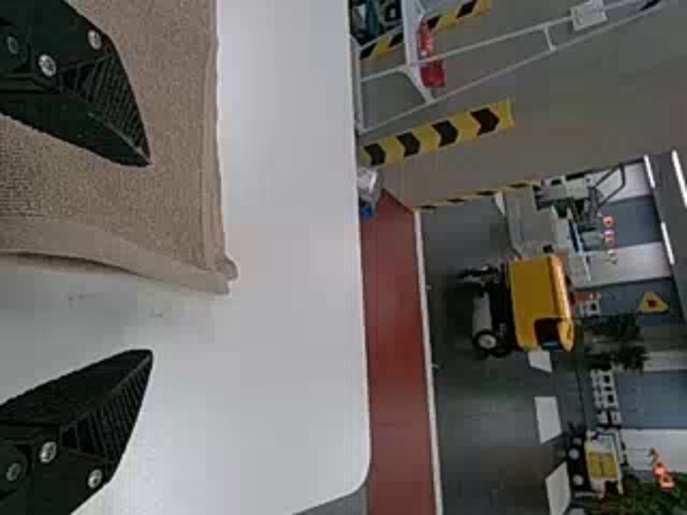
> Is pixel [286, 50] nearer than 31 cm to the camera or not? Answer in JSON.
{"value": false}
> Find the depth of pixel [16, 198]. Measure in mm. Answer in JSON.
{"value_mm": 211}
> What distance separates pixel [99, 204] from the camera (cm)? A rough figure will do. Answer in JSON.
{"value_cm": 24}
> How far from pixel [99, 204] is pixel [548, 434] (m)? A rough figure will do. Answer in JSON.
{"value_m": 7.44}
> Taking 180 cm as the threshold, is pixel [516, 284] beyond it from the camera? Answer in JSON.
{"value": true}
